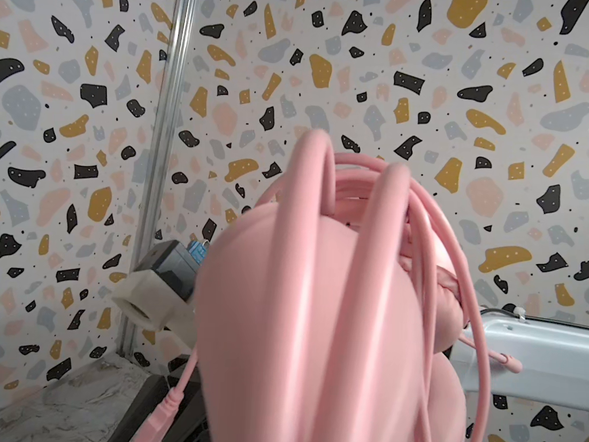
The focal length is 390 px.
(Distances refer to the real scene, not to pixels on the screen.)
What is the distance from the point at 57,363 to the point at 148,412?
24.46 inches

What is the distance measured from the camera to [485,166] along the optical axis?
68.0 cm

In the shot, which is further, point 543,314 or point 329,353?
point 543,314

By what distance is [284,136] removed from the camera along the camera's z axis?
769 mm

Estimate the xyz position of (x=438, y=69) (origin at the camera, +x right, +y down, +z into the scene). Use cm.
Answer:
(24.1, -23.9, 69.7)

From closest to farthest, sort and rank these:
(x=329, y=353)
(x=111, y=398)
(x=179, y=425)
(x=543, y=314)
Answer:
(x=329, y=353), (x=179, y=425), (x=543, y=314), (x=111, y=398)

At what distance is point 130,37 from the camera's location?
2.239 ft

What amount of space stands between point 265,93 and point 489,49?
1.274 feet

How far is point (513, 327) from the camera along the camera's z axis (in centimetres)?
30.3

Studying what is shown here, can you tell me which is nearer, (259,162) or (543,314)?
(543,314)

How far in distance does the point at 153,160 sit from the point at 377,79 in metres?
0.47

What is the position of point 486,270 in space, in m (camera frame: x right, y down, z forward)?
(0.323, 0.081, 0.683)

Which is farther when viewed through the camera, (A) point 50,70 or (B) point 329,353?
(A) point 50,70

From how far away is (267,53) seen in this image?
2.509ft

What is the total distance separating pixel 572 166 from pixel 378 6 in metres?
0.40

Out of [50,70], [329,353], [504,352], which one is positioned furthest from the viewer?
[50,70]

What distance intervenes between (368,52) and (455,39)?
14.2 centimetres

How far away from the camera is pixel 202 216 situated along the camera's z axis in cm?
82.3

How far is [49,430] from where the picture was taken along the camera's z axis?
0.59 meters

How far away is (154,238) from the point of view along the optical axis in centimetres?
85.4

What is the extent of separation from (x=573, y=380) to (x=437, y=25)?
580 millimetres

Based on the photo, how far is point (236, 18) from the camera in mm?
770

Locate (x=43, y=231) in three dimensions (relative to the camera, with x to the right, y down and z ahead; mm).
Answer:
(-423, 17, 617)
